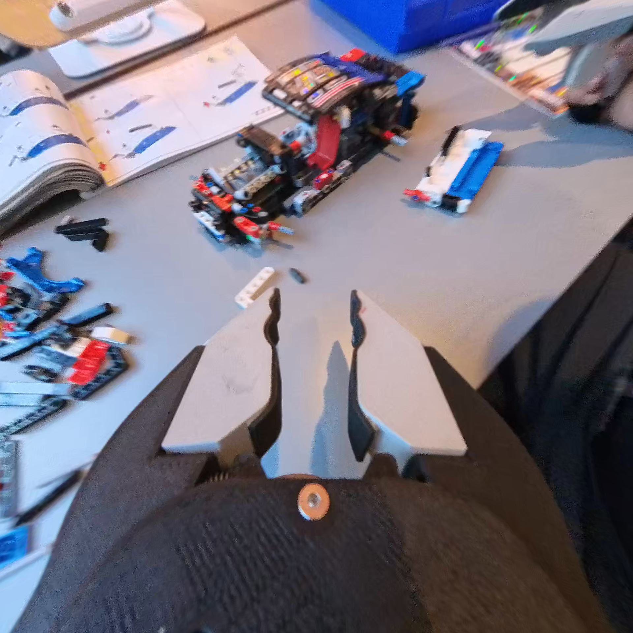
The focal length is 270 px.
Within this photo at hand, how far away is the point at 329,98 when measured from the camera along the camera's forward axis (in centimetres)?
20.9

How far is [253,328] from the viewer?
0.334 ft

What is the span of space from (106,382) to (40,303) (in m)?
0.101

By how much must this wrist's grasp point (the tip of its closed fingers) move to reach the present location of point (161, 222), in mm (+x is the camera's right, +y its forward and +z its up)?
(-152, 108, 77)

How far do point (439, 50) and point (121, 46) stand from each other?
1.535ft

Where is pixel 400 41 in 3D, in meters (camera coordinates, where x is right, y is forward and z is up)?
(0.108, 0.342, 0.353)

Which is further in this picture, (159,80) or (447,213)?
(159,80)

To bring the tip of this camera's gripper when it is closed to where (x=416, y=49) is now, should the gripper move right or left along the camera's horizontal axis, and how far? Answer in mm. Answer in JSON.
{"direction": "right", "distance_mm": 137}

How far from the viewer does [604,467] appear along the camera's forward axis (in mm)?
211

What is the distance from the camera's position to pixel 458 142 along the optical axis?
0.272 m

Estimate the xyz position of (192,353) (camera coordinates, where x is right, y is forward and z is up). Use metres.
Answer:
(-0.042, 0.091, -0.013)

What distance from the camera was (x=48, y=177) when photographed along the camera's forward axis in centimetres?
24.5

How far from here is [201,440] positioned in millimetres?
64

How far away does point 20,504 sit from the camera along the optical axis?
6.65 inches

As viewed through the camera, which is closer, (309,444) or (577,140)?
(309,444)

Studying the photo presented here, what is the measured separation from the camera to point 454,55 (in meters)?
0.350

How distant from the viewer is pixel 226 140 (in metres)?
0.305

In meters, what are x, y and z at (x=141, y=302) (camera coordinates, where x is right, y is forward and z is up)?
(-0.148, 0.225, 0.012)

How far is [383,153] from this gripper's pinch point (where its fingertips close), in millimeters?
218

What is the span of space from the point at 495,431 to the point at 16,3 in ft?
1.817

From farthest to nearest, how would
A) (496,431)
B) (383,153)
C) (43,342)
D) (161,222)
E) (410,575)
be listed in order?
(383,153) > (161,222) > (43,342) > (496,431) > (410,575)

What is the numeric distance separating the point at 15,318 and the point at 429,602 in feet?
1.066

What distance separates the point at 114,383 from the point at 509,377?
382mm

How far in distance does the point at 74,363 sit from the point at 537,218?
0.402 meters

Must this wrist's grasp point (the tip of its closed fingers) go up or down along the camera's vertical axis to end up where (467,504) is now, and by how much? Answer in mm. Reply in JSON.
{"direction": "down", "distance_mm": 52}

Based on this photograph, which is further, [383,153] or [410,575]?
[383,153]

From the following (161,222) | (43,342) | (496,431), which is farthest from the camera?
(161,222)
